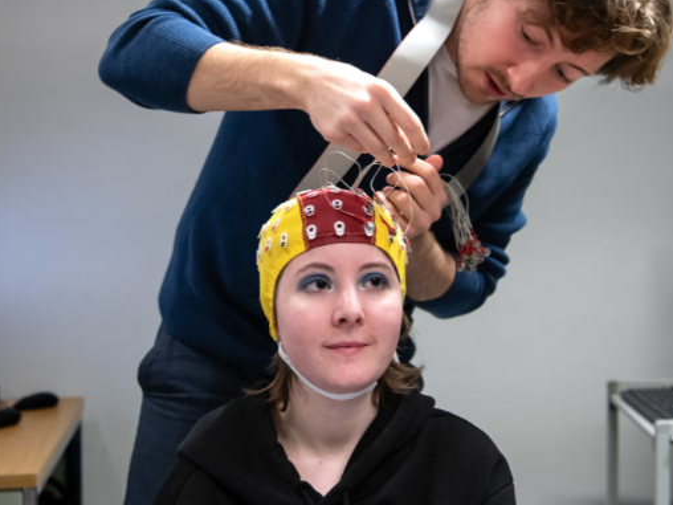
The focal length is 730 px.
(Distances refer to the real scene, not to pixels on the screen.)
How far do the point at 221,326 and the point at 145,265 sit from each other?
51.0 inches

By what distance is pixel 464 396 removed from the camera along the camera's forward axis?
2514mm

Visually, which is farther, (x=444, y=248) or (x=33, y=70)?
(x=33, y=70)

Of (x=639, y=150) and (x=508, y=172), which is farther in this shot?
(x=639, y=150)

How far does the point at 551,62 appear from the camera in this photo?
1.08 m

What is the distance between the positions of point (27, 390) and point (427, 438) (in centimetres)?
176

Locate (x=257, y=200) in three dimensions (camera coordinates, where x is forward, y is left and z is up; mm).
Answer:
(1185, 128, 84)

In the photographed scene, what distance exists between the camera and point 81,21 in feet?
7.71

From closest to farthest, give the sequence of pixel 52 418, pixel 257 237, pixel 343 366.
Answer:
pixel 343 366
pixel 257 237
pixel 52 418

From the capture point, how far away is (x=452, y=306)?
1.31 m

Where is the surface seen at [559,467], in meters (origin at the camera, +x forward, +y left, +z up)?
(2.54, -0.76, -0.73)

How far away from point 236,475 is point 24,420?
1.35m

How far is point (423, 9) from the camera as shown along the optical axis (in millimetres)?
1149

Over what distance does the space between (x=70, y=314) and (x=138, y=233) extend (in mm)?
350

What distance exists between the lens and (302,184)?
1.13 metres

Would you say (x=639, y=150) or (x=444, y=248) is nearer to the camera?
(x=444, y=248)

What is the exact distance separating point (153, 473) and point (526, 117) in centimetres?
90

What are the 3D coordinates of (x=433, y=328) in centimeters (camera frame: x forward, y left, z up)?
(250, -33, -26)

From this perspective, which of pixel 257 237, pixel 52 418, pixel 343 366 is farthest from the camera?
pixel 52 418

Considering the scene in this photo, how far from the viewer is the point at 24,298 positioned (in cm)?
240

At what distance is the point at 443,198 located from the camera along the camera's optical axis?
3.49ft

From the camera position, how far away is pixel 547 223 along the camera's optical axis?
8.37 feet

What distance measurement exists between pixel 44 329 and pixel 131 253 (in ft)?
1.25
